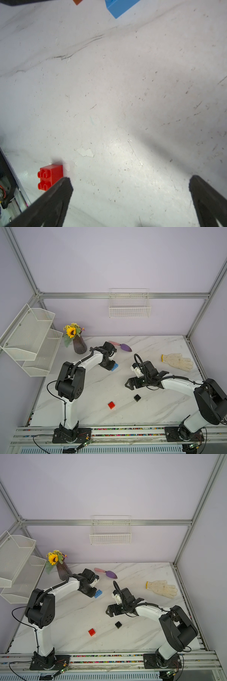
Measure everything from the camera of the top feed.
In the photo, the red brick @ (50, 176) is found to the left of the gripper.
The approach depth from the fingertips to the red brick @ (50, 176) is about 0.07 m.
